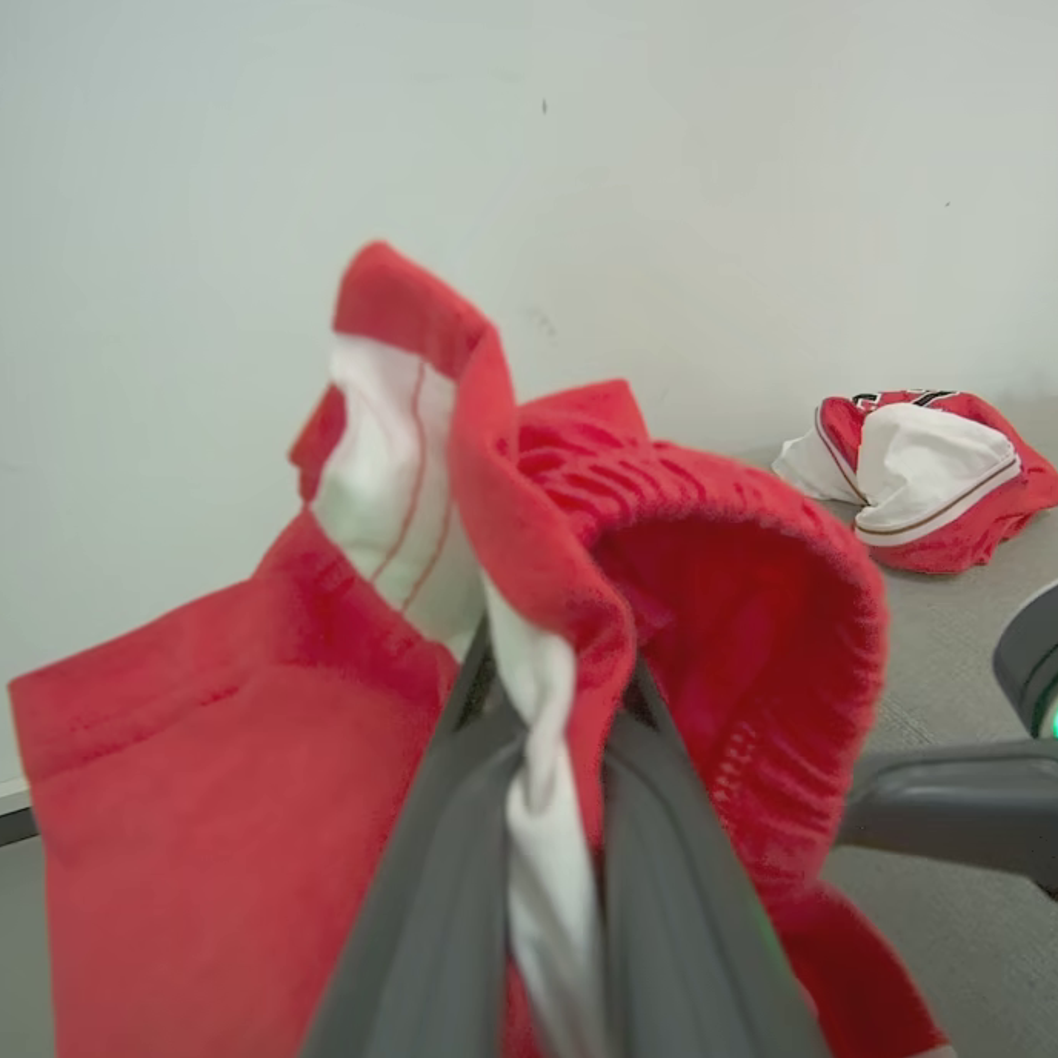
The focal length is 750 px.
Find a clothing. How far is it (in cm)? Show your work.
Position in the image: (912, 455)
Opposite edges: (833, 397), (1002, 540)
Size in pixels = sqrt((1002 - 833)^2 + (540 - 397)^2) = 221 px
Real size ≈ 16.1 cm
Depth = focal length * real size / size in pixels = 750 * 16.1 / 221 = 54.6 cm
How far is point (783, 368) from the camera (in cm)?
87.1
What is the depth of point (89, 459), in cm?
53.6
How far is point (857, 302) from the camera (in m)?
0.874
